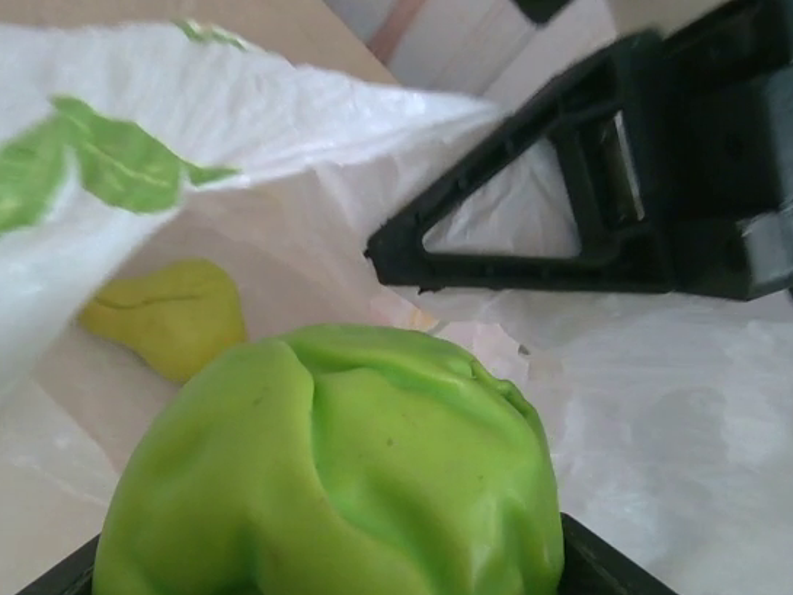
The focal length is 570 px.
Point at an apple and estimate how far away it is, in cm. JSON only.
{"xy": [341, 509], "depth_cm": 6.7}
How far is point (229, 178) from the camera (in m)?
0.130
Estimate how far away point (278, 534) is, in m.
0.064
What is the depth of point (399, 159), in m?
0.153
